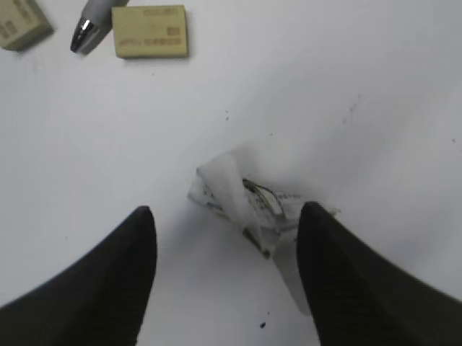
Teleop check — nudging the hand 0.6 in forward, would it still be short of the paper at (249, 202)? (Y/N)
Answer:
Y
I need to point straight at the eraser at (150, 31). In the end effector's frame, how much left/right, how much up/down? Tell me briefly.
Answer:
It's 32 mm to the left and 60 mm up.
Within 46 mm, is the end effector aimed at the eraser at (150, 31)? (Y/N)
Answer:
N
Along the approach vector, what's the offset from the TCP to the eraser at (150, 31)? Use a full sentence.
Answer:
Counting only the direction the gripper points, the eraser at (150, 31) is ahead of the jaw tips by 64 mm.
